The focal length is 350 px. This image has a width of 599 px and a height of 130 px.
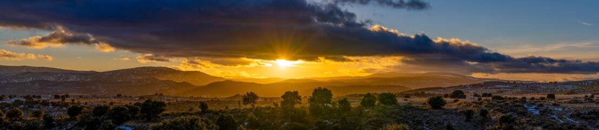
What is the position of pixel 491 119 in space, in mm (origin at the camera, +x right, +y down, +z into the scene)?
(32835, 9296, 59750)

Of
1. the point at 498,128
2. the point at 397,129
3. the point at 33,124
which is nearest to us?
the point at 397,129

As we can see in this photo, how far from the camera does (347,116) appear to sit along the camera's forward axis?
77438mm

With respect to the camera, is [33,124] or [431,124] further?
[33,124]

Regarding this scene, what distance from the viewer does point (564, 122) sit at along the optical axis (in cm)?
5291

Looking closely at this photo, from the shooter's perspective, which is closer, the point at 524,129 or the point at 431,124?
the point at 524,129

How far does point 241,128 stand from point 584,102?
225 ft

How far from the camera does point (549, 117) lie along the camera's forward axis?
57781 mm

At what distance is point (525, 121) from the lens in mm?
54094

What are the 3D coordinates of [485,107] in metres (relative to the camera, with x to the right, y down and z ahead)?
(36.24, 8.27, 68.06)

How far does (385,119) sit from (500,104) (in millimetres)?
24765

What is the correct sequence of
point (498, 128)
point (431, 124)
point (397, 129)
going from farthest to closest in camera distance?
point (431, 124) → point (498, 128) → point (397, 129)

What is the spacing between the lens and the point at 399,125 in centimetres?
4444

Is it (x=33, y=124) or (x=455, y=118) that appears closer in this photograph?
(x=455, y=118)

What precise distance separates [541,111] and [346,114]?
122ft

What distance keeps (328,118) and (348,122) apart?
22.5ft

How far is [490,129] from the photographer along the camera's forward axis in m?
54.4

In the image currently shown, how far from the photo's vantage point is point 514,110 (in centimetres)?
6519

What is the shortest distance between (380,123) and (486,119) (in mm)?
18473

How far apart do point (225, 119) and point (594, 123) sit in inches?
2394

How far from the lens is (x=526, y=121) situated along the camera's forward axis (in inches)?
2137

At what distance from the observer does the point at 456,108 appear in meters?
76.0

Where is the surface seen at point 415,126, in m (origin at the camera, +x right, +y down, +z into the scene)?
(21.26, 11.28, 64.19)
